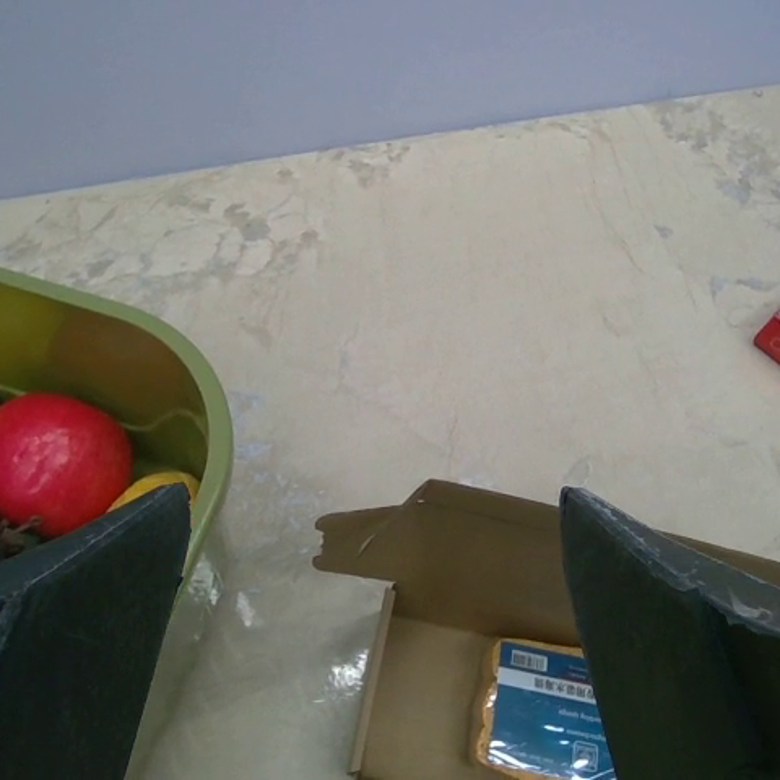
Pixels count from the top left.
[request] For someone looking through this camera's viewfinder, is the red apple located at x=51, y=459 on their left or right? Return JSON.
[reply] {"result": "left"}
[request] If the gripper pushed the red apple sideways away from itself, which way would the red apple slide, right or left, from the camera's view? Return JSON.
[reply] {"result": "left"}
